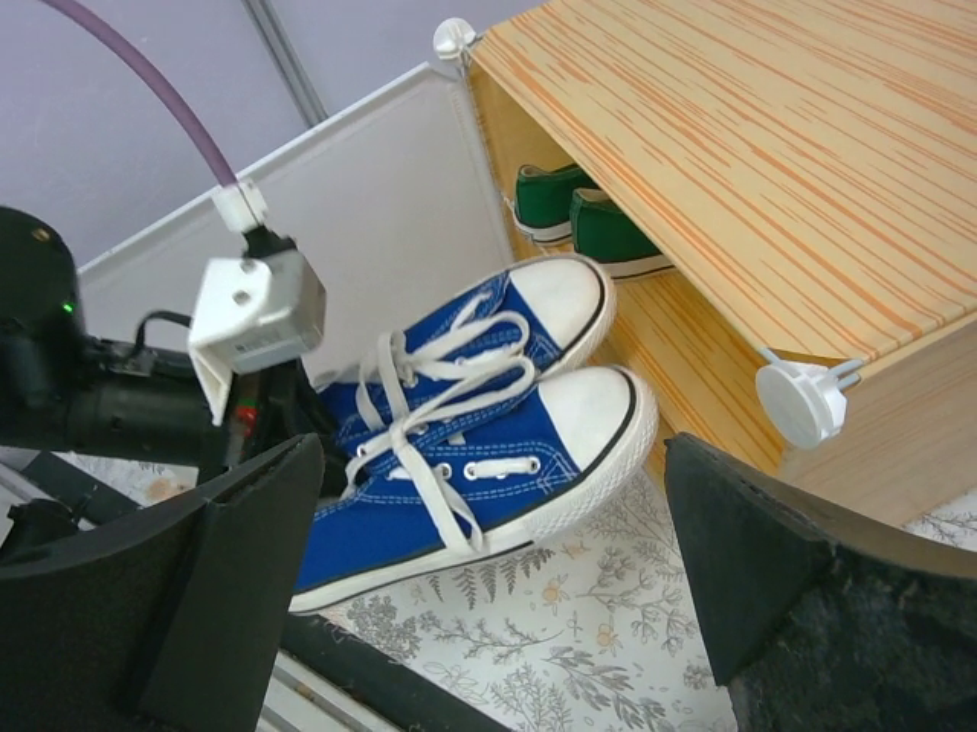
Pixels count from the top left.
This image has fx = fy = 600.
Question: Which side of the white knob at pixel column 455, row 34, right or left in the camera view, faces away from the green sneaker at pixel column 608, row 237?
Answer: left

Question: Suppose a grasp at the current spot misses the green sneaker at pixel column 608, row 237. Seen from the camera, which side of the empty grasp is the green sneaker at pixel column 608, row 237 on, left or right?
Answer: right

